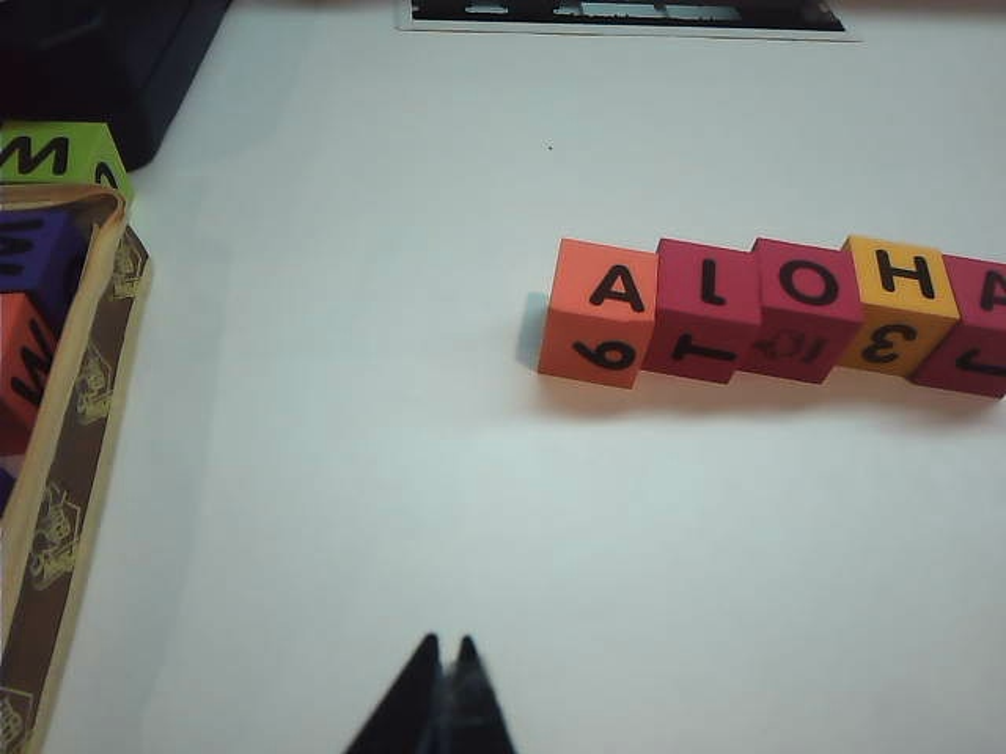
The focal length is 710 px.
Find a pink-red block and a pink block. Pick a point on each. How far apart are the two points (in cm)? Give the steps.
Pink-red block: at (965, 362), depth ≈ 37.0 cm
Pink block: at (708, 283), depth ≈ 35.4 cm
Difference in the image plane ≈ 14.2 cm
Depth difference = 37.0 - 35.4 = 1.6 cm
Straight-line distance = sqrt(difference in the image plane^2 + depth difference^2) = sqrt(14.2^2 + 1.6^2) = 14.3 cm
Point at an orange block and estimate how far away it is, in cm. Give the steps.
Pixel: (599, 329)
Edge pixels: (589, 380), (613, 247)
Size in the image = sqrt((613 - 589)^2 + (380 - 247)^2) = 135 px
True size ≈ 6.9 cm
Depth = focal length * true size / size in the image = 710 * 6.9 / 135 = 36.3 cm
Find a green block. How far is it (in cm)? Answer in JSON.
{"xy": [40, 153], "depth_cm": 37.0}
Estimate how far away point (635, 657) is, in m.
0.290
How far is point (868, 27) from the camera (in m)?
0.631
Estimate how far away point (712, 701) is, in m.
0.283
